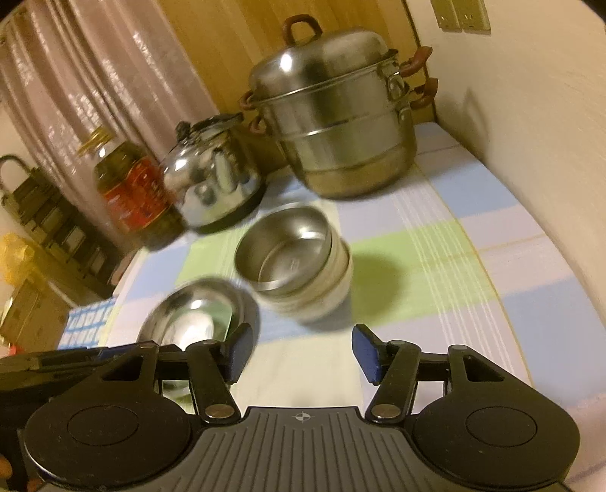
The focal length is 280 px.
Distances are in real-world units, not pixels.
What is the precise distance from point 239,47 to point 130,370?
2.222 feet

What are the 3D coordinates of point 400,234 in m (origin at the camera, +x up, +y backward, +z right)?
(0.040, -0.399, 0.146)

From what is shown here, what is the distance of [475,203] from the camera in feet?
1.24

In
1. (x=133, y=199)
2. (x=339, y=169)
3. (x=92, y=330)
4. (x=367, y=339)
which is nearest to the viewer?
(x=367, y=339)

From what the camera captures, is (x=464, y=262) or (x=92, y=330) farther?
(x=92, y=330)

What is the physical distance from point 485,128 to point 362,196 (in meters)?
0.27

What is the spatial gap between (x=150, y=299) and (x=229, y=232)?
22.9cm

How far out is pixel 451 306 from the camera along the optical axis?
0.953 feet

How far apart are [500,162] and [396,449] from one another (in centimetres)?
51.2

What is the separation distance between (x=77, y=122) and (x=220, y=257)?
71.37 inches

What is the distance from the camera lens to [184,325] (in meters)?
0.43

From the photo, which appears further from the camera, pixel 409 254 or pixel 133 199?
pixel 133 199

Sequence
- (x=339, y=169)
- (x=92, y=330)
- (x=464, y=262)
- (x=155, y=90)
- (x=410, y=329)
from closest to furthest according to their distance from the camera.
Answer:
(x=410, y=329) → (x=464, y=262) → (x=339, y=169) → (x=92, y=330) → (x=155, y=90)

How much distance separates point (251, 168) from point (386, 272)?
1.316 feet

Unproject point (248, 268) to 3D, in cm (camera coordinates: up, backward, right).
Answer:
(-0.7, -32.5, -6.1)

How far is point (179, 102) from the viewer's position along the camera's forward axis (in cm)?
131.6

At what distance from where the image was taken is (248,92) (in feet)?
1.76

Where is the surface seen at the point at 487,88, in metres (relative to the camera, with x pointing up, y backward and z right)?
(0.279, -0.317, 0.300)

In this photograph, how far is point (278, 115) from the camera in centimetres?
42.8

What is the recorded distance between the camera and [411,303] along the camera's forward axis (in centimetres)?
31.6

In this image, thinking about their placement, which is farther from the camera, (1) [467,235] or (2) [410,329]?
(1) [467,235]

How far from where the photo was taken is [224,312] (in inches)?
16.37

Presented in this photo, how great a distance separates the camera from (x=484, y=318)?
261 mm
